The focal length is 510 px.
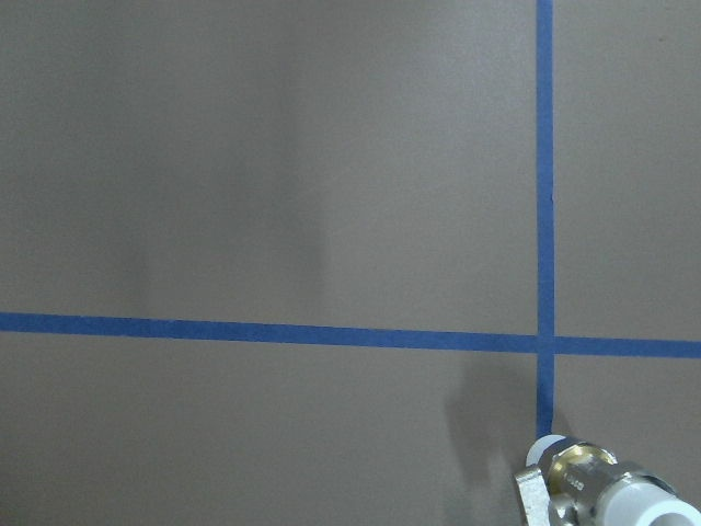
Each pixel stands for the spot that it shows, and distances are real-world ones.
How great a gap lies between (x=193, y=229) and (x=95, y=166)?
64mm

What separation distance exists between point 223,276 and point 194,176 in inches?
2.29

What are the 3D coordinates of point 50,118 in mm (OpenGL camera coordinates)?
(-165, 81, -280)

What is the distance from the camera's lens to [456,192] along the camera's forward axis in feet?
0.967

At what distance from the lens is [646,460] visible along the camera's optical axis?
0.965 feet

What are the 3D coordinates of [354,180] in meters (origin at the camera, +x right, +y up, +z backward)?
(0.002, 0.049, -0.291)

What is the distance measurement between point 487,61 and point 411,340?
170 mm

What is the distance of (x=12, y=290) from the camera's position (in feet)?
0.896

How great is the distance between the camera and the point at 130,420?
0.898 feet

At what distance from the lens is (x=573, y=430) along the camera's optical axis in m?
0.292

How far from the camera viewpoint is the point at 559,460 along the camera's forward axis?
0.255 meters

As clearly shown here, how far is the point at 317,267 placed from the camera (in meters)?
0.286

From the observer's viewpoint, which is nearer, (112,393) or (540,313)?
(112,393)

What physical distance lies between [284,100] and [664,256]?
24.2 centimetres

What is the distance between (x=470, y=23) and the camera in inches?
11.86

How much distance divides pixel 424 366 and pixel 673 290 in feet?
0.512

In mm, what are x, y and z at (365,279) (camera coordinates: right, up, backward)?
(8, -8, -288)

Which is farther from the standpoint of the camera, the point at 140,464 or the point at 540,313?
the point at 540,313

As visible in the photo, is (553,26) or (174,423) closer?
(174,423)

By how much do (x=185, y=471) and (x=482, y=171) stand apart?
9.29 inches

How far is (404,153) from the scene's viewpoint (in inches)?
11.57
